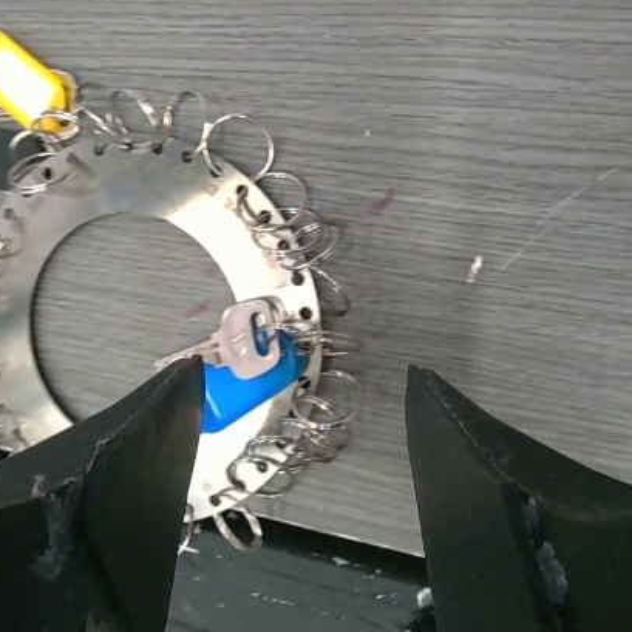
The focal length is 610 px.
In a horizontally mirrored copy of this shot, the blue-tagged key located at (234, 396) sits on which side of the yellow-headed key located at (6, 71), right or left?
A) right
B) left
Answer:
B
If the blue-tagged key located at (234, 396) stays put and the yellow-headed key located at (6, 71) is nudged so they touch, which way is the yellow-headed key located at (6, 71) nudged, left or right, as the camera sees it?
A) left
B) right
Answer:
B
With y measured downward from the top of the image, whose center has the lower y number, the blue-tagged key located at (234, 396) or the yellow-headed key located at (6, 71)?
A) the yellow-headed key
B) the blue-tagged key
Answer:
A
